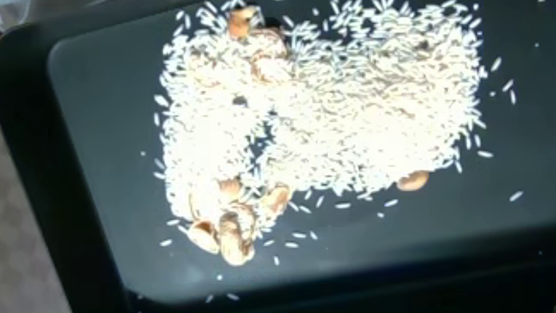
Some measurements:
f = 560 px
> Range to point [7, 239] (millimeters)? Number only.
307
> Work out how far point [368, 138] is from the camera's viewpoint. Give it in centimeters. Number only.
27.3
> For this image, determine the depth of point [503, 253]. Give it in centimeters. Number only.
29.0
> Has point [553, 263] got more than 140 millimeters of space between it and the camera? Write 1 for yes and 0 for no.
1
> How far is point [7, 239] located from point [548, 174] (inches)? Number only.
11.3
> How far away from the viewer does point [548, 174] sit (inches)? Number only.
10.8
